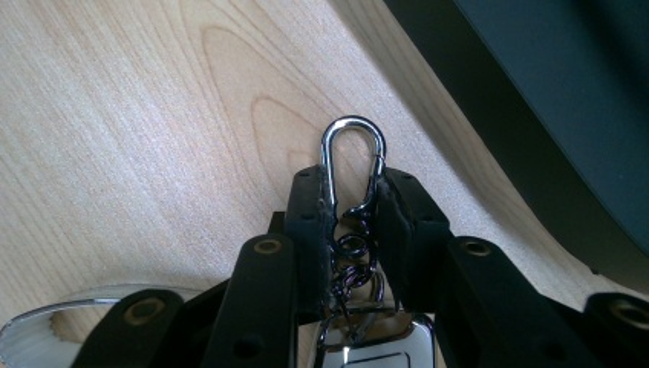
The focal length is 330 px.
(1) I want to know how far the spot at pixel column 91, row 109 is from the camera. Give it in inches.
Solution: Approximately 4.2 in.
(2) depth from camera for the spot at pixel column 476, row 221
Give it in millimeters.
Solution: 113 mm or so.
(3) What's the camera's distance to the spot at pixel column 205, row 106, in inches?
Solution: 4.3 in from the camera.
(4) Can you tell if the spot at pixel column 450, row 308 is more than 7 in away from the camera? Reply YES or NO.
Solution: NO.
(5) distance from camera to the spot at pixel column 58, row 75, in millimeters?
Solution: It's about 108 mm away.
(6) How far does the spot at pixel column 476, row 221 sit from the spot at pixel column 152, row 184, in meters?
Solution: 0.109 m or so.
